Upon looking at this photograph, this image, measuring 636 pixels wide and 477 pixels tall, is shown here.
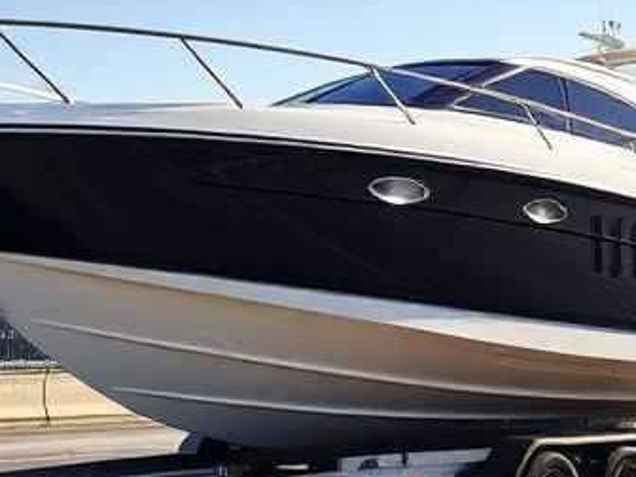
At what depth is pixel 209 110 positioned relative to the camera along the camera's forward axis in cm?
791

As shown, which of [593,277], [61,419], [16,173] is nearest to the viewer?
[16,173]

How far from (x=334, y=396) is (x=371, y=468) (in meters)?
0.60

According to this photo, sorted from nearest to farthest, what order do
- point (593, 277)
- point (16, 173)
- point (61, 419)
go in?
1. point (16, 173)
2. point (593, 277)
3. point (61, 419)

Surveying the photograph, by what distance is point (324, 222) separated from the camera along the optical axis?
819cm

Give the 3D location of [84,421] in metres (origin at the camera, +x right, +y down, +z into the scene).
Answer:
(-4.03, 3.15, 23.38)

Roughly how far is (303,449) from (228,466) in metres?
0.56

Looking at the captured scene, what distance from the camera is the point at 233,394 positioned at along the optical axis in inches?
337

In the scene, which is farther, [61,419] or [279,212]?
[61,419]

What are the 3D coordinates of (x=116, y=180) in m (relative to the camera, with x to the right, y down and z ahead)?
(-1.15, -0.33, 7.71)

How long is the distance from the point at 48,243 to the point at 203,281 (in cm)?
92

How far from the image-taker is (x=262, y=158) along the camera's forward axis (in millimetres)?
7966

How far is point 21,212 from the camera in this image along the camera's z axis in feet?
25.3

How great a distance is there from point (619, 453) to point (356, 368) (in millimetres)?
2428

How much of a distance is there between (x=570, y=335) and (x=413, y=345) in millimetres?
1387

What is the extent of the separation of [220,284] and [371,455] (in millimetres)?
2260

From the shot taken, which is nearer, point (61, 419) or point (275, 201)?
point (275, 201)

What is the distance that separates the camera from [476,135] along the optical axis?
8.89 meters

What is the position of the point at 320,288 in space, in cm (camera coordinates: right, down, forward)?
(2, 31, 821)

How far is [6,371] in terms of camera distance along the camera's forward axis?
23.7 m

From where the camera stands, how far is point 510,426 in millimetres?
10236

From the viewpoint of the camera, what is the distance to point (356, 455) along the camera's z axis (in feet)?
31.9

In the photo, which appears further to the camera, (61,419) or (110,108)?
(61,419)
